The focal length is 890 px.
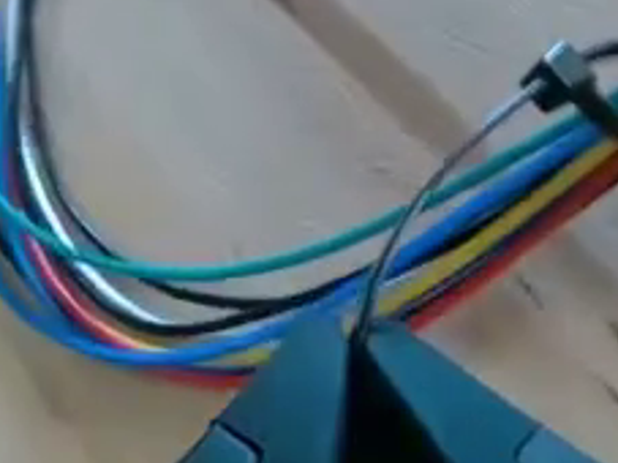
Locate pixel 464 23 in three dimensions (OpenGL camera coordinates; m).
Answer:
(0.030, 0.041, -0.175)

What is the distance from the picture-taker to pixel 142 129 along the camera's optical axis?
0.199 meters

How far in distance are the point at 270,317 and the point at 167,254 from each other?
1.17 inches

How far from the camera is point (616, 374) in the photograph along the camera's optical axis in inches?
5.49

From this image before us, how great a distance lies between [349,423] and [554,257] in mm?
81

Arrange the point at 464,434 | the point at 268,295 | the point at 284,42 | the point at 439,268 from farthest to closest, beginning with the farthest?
the point at 284,42, the point at 268,295, the point at 439,268, the point at 464,434

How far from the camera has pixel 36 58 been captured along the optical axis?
22.5 centimetres

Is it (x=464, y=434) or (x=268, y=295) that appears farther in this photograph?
(x=268, y=295)

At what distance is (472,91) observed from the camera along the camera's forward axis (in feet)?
0.552

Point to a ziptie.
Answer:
[575, 93]

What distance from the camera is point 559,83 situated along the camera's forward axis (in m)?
0.128

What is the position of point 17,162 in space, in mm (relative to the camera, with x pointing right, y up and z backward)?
(-71, 17, -211)

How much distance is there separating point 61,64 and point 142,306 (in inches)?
2.96

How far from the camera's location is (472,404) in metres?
0.080

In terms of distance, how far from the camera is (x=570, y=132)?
129 millimetres

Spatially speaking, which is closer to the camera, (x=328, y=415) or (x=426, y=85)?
(x=328, y=415)

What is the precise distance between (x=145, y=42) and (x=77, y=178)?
0.121 ft

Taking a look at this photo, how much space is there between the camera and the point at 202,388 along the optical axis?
0.168 meters
